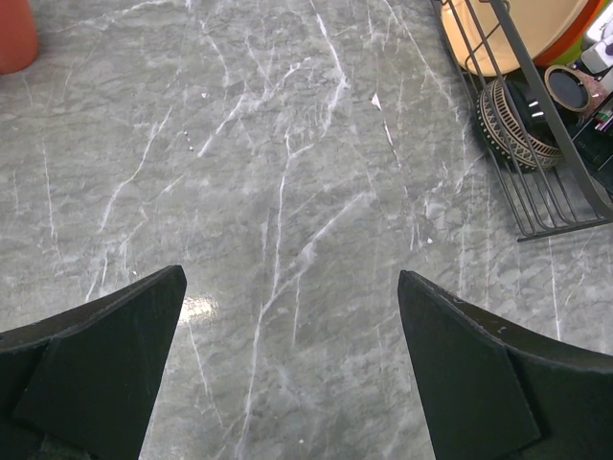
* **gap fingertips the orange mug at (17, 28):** 0.324 meters
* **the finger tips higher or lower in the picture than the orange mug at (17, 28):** lower
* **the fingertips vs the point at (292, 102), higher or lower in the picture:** lower
